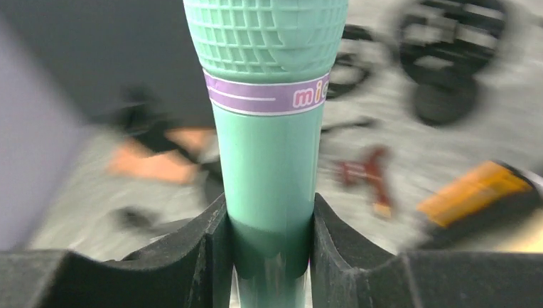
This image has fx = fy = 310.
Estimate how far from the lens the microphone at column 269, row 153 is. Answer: Approx. 8.5 cm
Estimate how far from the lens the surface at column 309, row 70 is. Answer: Approx. 7.5 cm
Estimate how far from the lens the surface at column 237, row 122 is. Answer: Approx. 8.2 cm
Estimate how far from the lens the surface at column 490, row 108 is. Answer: Approx. 41.4 cm
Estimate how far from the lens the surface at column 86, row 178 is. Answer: Approx. 67.0 cm
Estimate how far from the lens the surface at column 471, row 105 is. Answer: Approx. 41.3 cm
